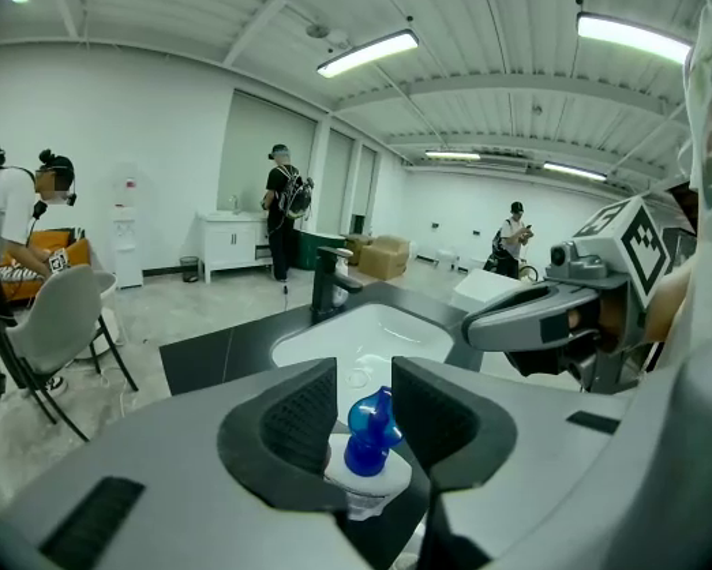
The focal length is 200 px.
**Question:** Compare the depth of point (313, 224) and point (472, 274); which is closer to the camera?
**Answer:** point (472, 274)

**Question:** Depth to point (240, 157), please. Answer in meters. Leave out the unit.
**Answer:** 2.4

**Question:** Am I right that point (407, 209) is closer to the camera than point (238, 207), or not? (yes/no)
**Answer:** No

